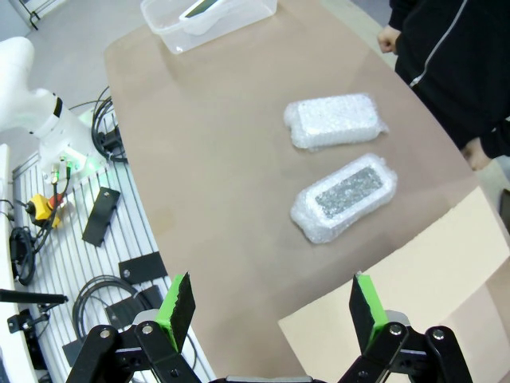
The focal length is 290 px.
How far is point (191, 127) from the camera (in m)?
0.553
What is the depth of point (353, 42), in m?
0.590
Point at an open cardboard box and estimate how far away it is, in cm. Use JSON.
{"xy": [414, 296], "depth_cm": 30.4}
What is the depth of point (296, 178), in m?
0.494
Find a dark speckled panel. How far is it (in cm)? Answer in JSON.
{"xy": [347, 197], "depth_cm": 42.1}
